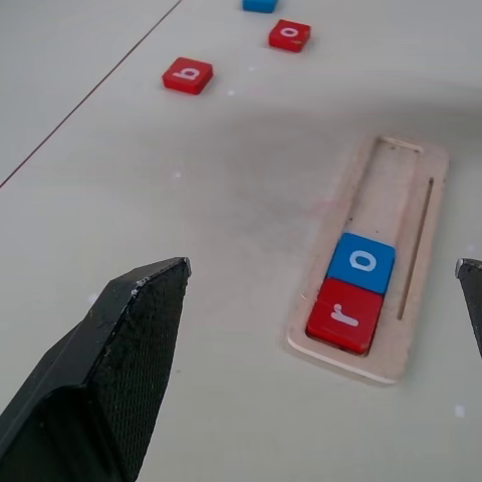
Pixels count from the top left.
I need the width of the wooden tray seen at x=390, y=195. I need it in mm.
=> Probably around 64 mm.
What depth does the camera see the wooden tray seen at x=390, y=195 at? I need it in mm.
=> It's about 250 mm away.
